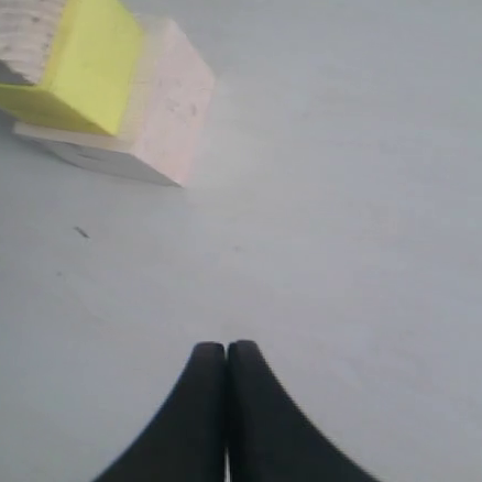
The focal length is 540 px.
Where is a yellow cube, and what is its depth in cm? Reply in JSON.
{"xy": [80, 96], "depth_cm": 25.7}
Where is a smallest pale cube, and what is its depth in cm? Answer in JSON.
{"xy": [153, 145], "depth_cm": 30.7}
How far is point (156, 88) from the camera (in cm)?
29.7
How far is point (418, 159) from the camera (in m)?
0.316
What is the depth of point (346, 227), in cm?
32.3
